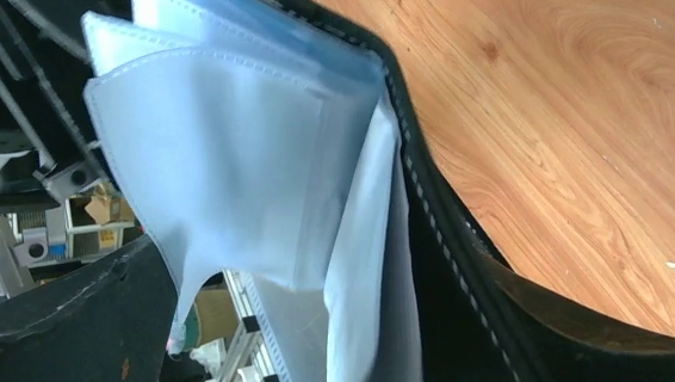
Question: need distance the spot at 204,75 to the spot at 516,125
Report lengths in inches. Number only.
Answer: 13.3

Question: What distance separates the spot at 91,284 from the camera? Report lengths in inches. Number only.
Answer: 3.8

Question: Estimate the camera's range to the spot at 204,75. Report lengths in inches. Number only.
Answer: 4.0

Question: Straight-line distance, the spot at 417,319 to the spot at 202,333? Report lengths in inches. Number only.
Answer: 119.5

